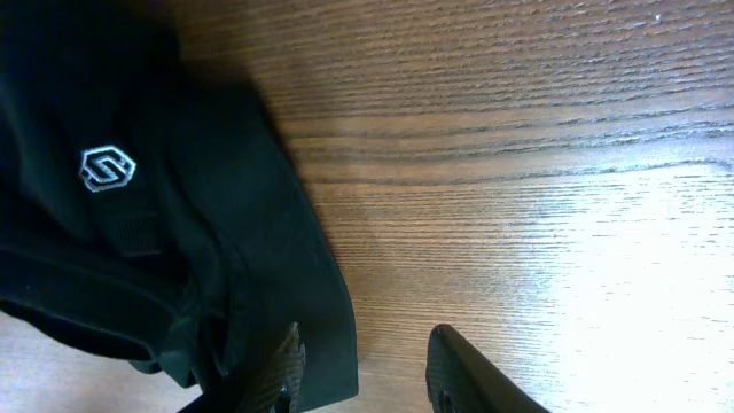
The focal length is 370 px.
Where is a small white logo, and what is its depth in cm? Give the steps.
Location: (108, 165)
Endpoints: (103, 146), (111, 189)
Size in pixels = sqrt((111 - 103)^2 + (189 - 146)^2) = 44 px
Real size: about 1.5 cm
Distance from the camera = focal length * real size / size in pixels = 370 * 1.5 / 44 = 12.6 cm
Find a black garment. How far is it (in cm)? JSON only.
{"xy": [166, 267], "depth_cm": 15.5}
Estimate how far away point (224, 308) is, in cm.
17.8
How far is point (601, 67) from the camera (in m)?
0.119
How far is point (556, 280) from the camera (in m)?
0.157
